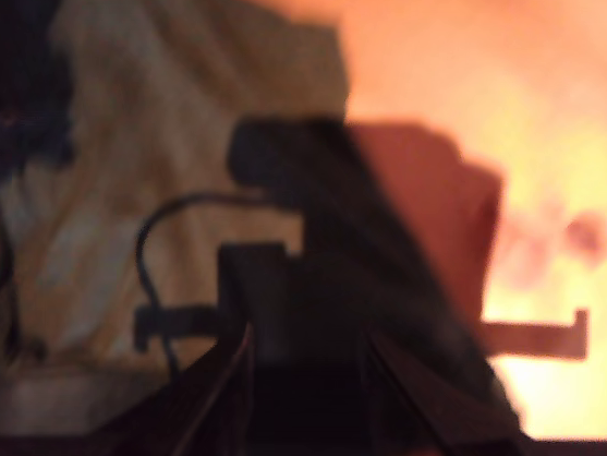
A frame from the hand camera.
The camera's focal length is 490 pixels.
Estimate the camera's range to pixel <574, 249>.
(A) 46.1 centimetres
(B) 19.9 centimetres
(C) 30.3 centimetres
(B) 19.9 centimetres
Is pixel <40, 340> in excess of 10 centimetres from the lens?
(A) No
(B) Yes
(B) Yes
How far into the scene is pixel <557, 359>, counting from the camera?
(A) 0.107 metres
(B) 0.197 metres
(B) 0.197 metres
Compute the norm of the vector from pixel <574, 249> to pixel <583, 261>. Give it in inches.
0.2 inches
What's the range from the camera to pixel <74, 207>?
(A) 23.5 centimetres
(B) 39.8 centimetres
(A) 23.5 centimetres
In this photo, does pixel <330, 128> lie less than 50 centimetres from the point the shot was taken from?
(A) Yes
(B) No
(A) Yes
